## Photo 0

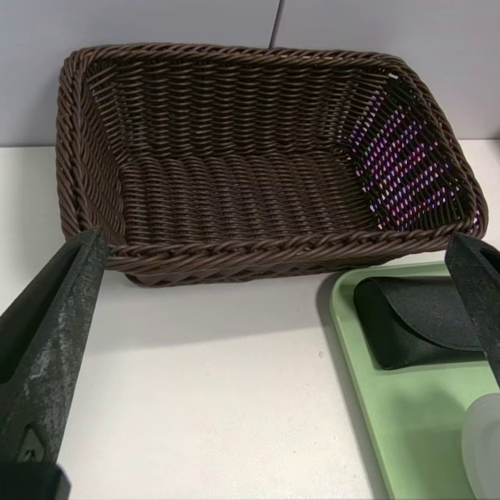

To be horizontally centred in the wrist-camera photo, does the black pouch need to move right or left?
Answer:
left
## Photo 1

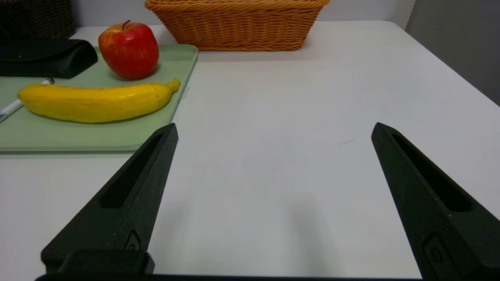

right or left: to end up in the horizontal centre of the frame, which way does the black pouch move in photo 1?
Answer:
right
